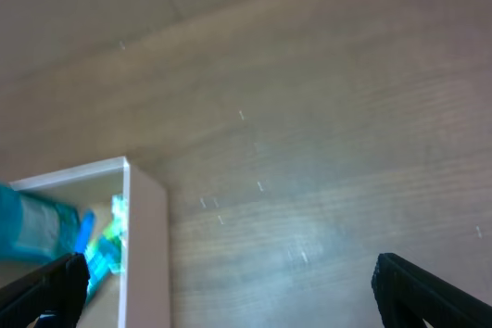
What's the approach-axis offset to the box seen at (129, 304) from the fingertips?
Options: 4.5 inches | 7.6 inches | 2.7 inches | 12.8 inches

4.5 inches

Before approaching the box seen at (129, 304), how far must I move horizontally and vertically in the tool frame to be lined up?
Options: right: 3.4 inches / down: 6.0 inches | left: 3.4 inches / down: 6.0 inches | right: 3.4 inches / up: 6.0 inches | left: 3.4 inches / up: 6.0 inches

left: 3.4 inches / down: 6.0 inches

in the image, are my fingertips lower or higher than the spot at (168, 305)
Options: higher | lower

higher

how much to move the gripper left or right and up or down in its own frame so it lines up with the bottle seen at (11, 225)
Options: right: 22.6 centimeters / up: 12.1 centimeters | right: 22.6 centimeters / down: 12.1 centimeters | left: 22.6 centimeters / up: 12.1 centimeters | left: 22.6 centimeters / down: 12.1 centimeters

left: 22.6 centimeters / down: 12.1 centimeters

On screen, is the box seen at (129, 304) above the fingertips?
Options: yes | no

no

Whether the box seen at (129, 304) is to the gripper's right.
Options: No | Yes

No

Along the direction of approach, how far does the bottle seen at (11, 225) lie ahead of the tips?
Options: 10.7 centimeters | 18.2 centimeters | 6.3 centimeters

18.2 centimeters

